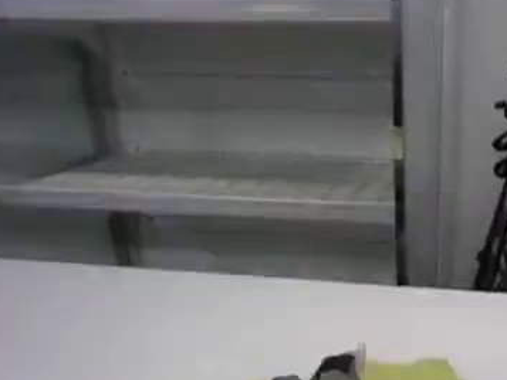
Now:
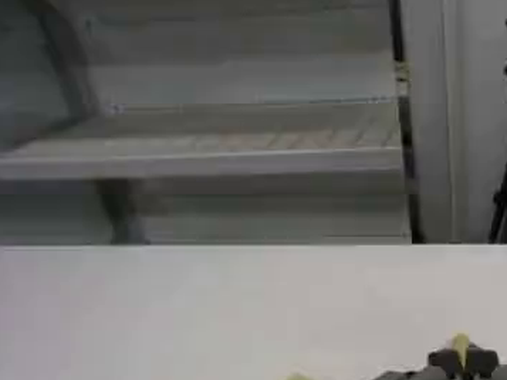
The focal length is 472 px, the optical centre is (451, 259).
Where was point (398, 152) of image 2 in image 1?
[391, 208]
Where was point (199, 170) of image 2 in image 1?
[210, 211]
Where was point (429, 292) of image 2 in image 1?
[403, 323]
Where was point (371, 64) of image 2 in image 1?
[371, 128]
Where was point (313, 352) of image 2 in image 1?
[307, 360]
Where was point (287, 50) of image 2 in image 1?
[300, 111]
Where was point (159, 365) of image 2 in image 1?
[183, 362]
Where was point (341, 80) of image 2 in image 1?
[346, 140]
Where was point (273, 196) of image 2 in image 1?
[271, 239]
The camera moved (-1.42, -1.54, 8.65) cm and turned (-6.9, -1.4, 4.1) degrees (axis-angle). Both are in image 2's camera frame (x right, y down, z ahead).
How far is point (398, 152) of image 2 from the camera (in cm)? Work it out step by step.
Same point in image 1: (391, 208)
Lens distortion: small
Corrected for the turn = (391, 208) rotated by (6.9, 1.4, -4.1) degrees = (396, 154)
Parallax in x = 396 - 398 = -2 px, too small to triangulate
Depth by eye ~ 79.4 cm
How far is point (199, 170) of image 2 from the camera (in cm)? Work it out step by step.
Same point in image 1: (210, 211)
Lens distortion: small
Corrected for the turn = (210, 211) rotated by (6.9, 1.4, -4.1) degrees = (215, 171)
Parallax in x = 215 - 199 = 16 px
Pixels from centre = 215 - 451 = -236 px
Depth = (focal length * move right - pixels from centre * move ahead) / parallax = (472 * (-1.42) - (-236) * 8.65) / 16 = (-670.24 - (-2041.4)) / 16 = 1371.16 / 16 = 85.7 cm
